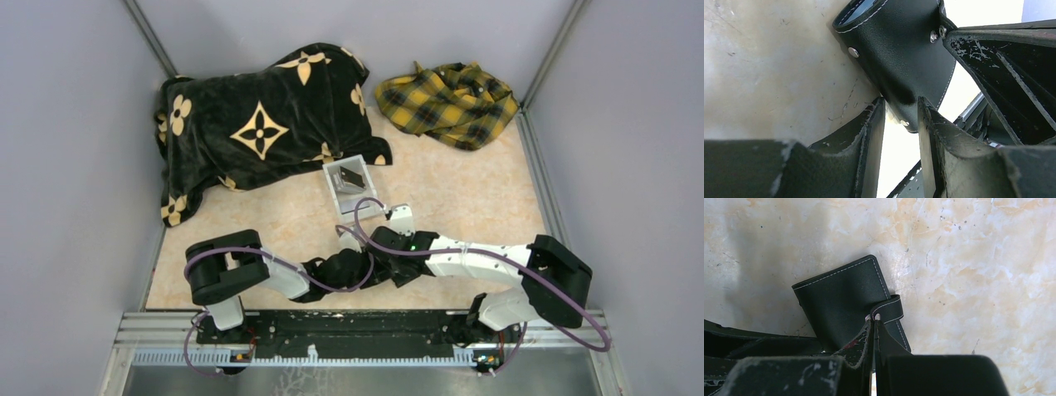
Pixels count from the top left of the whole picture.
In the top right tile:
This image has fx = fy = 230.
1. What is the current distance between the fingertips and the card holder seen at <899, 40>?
4.1 centimeters.
